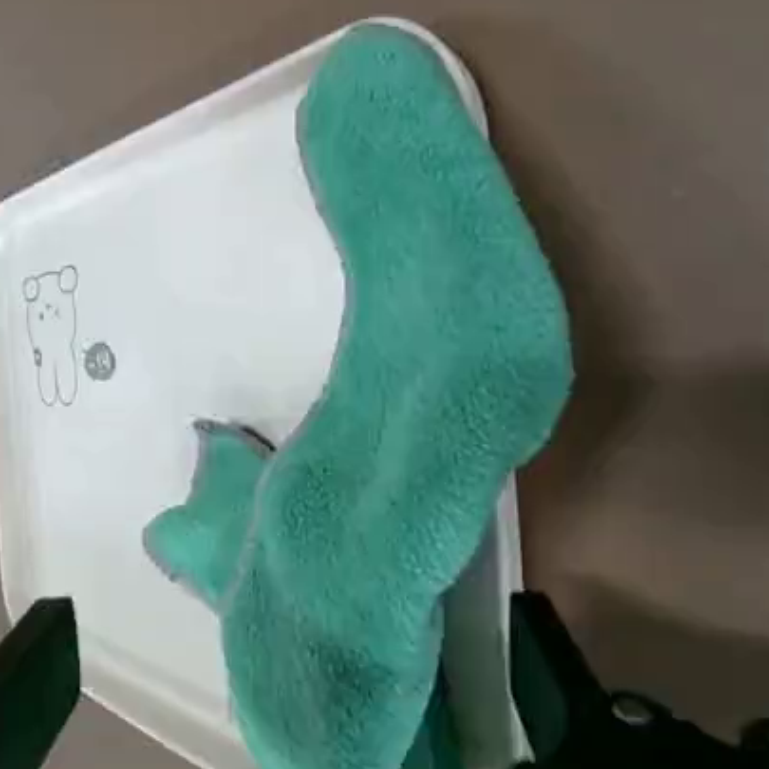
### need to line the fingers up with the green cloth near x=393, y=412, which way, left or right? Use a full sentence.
The side of the gripper that the green cloth near x=393, y=412 is on is the right.

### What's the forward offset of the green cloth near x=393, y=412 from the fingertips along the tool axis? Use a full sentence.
Counting only the direction the gripper points, the green cloth near x=393, y=412 is ahead of the jaw tips by 6 millimeters.

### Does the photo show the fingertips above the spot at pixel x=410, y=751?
Yes.

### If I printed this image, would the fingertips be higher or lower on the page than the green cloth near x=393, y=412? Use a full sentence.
The fingertips are lower in the image.

